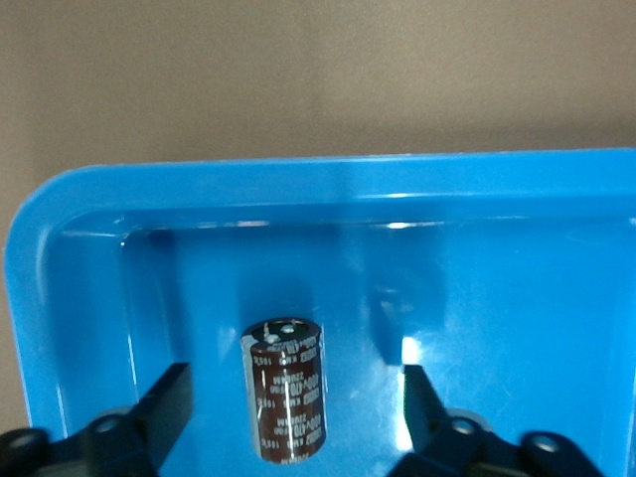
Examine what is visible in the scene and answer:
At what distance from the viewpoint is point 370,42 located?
0.144 m

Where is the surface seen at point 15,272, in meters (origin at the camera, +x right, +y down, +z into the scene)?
(-0.103, 0.010, 0.128)

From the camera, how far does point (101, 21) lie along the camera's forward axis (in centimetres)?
14.4

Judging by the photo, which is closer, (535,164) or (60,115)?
(535,164)

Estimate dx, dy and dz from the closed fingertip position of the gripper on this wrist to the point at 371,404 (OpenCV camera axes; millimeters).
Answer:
(32, 8, 3)

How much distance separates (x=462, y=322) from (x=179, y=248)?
0.120 meters

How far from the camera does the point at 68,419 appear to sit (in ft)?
0.461

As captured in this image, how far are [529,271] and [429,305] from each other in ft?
0.138

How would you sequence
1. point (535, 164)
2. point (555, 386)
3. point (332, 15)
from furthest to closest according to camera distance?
1. point (555, 386)
2. point (332, 15)
3. point (535, 164)

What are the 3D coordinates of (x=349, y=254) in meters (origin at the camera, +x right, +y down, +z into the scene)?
(0.011, 0.005, 0.154)

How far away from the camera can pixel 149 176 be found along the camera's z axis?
0.399 ft

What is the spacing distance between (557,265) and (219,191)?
0.441ft

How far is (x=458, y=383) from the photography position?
0.164m

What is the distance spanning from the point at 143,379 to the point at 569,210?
186 mm

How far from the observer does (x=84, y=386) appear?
14.6 centimetres

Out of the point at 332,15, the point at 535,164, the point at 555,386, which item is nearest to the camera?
the point at 535,164

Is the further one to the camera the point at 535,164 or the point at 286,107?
the point at 286,107

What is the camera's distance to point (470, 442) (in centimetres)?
10.0

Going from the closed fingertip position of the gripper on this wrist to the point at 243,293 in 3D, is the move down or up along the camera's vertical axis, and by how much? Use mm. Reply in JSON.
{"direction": "up", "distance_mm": 41}

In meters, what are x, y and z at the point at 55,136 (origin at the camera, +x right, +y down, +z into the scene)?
(-0.106, -0.042, 0.152)

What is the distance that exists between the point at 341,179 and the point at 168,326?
0.321 ft

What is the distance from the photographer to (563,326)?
0.522 feet

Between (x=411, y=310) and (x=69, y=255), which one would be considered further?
(x=411, y=310)

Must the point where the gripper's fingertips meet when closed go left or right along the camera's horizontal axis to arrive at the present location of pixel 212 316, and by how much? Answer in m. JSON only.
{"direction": "left", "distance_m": 0.035}

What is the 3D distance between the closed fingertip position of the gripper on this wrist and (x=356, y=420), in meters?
0.031

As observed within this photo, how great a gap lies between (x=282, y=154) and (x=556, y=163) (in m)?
0.094

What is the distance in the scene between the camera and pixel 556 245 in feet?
0.501
